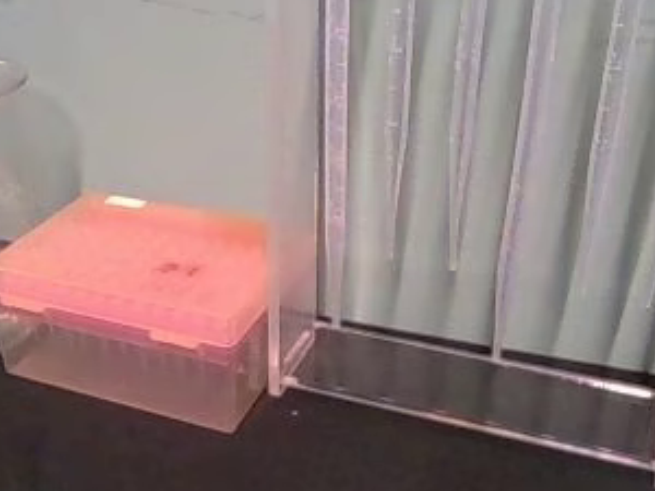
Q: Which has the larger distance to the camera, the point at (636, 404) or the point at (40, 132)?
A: The point at (40, 132), I'd say.
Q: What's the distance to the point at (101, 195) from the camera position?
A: The camera is 15.9 in from the point at (101, 195).
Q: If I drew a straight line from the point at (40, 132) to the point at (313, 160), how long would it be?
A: Roughly 6.0 in.
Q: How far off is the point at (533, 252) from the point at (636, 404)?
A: Straight line: 2.9 in.
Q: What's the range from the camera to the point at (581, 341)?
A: I'd estimate 14.8 in.
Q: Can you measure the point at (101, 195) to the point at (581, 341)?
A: It's about 8.9 in.
